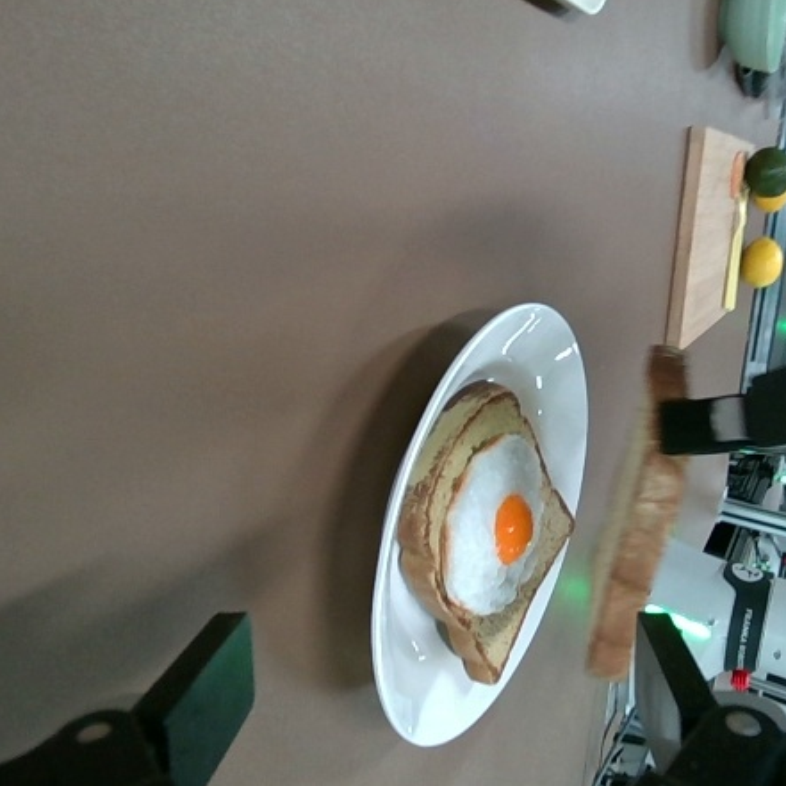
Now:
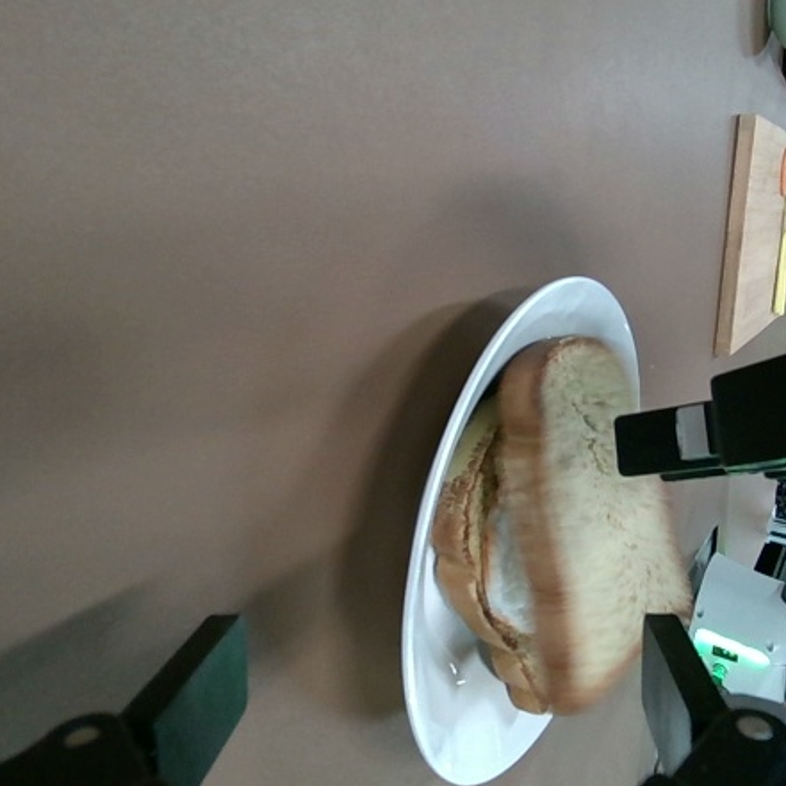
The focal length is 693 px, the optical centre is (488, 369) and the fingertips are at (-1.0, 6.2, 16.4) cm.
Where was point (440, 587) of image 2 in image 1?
[404, 576]
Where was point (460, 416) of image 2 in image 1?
[425, 427]
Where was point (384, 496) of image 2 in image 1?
[355, 498]
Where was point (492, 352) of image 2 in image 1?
[454, 371]
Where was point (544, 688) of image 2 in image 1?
[496, 662]
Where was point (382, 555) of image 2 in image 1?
[354, 550]
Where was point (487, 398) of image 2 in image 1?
[447, 412]
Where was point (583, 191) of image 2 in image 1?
[540, 216]
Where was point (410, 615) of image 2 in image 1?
[379, 601]
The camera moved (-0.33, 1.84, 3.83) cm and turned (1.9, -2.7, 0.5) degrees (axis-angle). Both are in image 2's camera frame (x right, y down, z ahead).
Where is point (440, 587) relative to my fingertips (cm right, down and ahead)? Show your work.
In image 1: (404, 576)
Lens distortion: small
Corrected for the turn = (404, 576) rotated by (-1.9, 2.7, -0.5) degrees = (438, 601)
Shift in y = 601 − 587 = 14 px
Pixels from centre = 601 − 369 = 232 px
Depth = (focal length × move down − pixels from centre × move ahead) / shift = (693 × 1.84 − 232 × 3.83) / 14 = (1275.12 − 888.56) / 14 = 386.56 / 14 = 27.6 cm
Right of the camera = (x − centre x) × depth / focal length = (440 − 488) × 27.6 / 693 = -1.9 cm
Down from the camera = (y − centre y) × depth / focal length = (587 − 369) × 27.6 / 693 = 8.7 cm
From the fingertips = (right, down, depth) − fingertips = (-1.9, 8.7, 27.6) − (-1.0, 6.2, 16.4) = (-0.9, 2.5, 11.2) cm
Would closing now pinch that exact spot? no
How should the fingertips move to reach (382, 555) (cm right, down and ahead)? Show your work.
In image 1: (354, 550)
Lens distortion: small
Corrected for the turn = (354, 550) rotated by (-1.9, 2.7, -0.5) degrees = (388, 574)
Shift in y = 574 − 555 = 19 px
Pixels from centre = 574 − 369 = 205 px
Depth = (focal length × move down − pixels from centre × move ahead) / shift = (693 × 1.84 − 205 × 3.83) / 19 = (1275.12 − 785.15) / 19 = 489.97 / 19 = 25.8 cm
Right of the camera = (x − centre x) × depth / focal length = (382 − 488) × 25.8 / 693 = -3.9 cm
Down from the camera = (y − centre y) × depth / focal length = (555 − 369) × 25.8 / 693 = 6.9 cm
From the fingertips = (right, down, depth) − fingertips = (-3.9, 6.9, 25.8) − (-1.0, 6.2, 16.4) = (-2.9, 0.7, 9.4) cm
Would closing now pinch that exact spot? no
